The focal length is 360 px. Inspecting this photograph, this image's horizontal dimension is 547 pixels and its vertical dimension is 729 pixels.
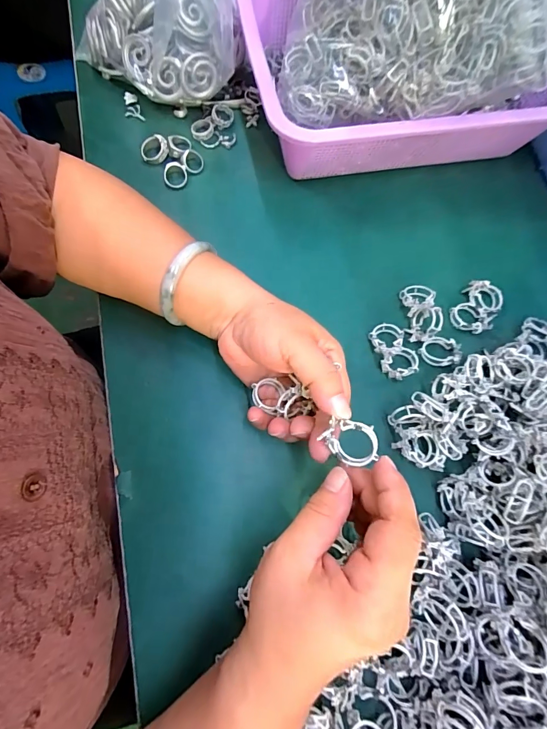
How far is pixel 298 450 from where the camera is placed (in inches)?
11.51

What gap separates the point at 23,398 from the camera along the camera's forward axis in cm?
17.8

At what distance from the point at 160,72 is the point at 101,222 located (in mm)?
203

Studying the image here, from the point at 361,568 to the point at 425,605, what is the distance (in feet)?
0.401

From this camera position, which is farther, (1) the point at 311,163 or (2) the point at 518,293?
(2) the point at 518,293

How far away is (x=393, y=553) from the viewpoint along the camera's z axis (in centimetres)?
17.9

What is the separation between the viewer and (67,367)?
22.1 centimetres

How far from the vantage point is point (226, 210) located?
1.166 ft

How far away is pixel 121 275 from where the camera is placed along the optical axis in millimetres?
260

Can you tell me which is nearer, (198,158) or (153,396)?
(153,396)

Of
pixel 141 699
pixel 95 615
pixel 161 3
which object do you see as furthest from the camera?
pixel 161 3

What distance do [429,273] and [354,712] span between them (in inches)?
13.35

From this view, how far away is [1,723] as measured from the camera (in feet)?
0.447

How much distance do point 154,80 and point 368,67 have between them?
0.688 ft

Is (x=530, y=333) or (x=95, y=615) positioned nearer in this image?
(x=95, y=615)

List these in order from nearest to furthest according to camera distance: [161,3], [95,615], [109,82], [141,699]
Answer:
1. [95,615]
2. [141,699]
3. [161,3]
4. [109,82]

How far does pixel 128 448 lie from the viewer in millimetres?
277

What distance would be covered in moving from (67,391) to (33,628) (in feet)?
0.386

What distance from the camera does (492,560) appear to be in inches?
11.00

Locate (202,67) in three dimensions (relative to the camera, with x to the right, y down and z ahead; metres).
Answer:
(-0.074, -0.295, 0.332)

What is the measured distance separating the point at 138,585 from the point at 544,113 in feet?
1.631

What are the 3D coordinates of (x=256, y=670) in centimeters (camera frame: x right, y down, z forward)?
(-1.1, 14.6, 18.3)

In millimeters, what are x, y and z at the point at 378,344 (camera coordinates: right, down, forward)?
(83, -19, 317)
